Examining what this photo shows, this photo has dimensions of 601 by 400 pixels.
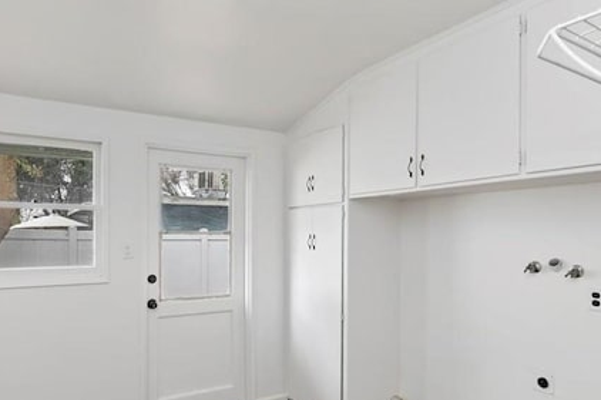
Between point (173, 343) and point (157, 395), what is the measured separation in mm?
369

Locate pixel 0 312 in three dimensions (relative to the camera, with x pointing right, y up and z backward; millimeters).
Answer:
(-1775, -664, -2430)

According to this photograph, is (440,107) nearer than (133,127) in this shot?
Yes

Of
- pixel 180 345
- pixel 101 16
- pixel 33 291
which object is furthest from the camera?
pixel 180 345

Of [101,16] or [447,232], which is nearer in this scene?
[101,16]

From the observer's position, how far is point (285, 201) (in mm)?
3593

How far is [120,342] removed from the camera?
110 inches

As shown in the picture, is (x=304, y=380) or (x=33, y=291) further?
(x=304, y=380)

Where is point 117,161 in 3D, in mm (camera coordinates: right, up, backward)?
(-1233, 254, -2893)

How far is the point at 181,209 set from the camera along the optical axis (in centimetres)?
325

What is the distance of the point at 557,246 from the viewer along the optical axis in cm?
232

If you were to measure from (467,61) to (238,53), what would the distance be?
1239mm

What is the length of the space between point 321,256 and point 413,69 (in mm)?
1360

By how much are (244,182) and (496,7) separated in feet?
6.64

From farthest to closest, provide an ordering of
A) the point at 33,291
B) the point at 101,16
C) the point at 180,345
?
the point at 180,345
the point at 33,291
the point at 101,16

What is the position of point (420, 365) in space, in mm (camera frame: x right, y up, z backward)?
(817, -1135, -2979)

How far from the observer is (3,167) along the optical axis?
2.59 meters

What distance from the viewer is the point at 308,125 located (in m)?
3.42

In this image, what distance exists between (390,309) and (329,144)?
1246 millimetres

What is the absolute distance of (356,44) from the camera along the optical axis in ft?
8.67

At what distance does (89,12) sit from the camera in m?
2.11

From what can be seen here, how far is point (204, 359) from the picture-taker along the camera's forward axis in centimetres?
321

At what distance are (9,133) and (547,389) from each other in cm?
336
